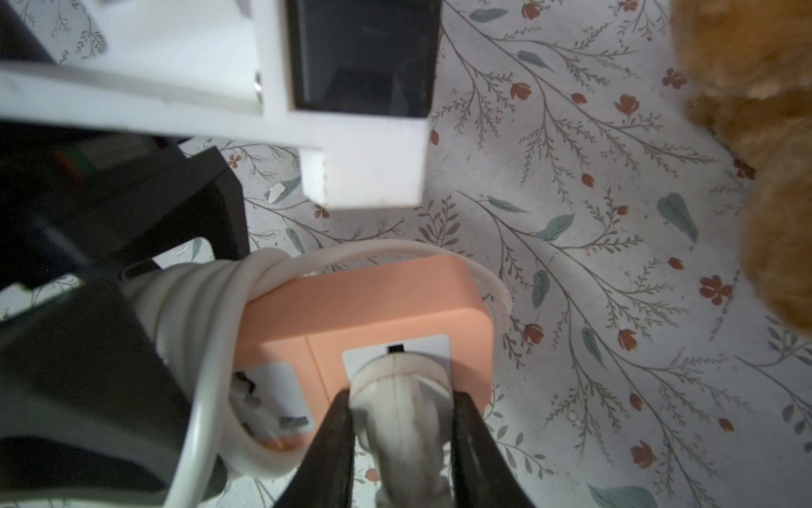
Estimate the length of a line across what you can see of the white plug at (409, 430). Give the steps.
Actual span ≈ 2.8 cm
Edges: (354, 430), (451, 430)
Span in the image = 451 − 354 = 97 px
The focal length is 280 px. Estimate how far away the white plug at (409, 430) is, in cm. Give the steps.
Depth = focal length × actual span ÷ span in the image = 280 × 2.8 ÷ 97 = 8.1 cm
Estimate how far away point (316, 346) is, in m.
0.083
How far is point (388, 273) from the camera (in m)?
0.096
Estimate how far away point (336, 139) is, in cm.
6.0
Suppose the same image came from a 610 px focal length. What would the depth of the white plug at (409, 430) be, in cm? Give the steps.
Depth = focal length × actual span ÷ span in the image = 610 × 2.8 ÷ 97 = 17.6 cm
